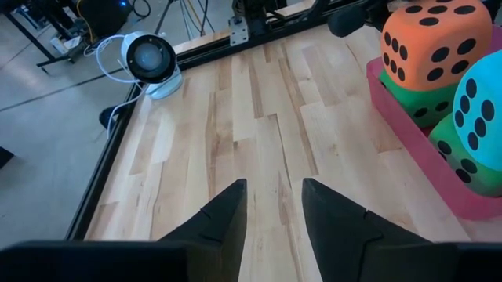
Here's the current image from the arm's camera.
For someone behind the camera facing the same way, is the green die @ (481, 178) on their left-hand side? no
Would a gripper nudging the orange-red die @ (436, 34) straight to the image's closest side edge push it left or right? right
